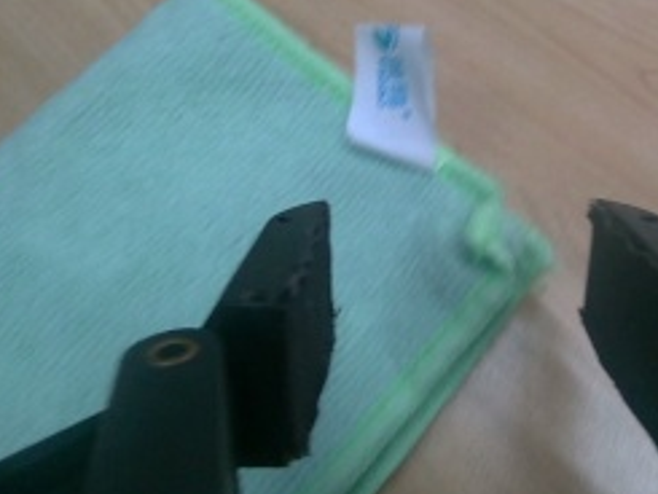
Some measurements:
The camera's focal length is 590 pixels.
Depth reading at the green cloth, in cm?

approx. 14.3 centimeters

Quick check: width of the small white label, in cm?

approx. 2.1 centimeters

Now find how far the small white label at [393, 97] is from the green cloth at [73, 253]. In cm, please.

approx. 9.0 centimeters

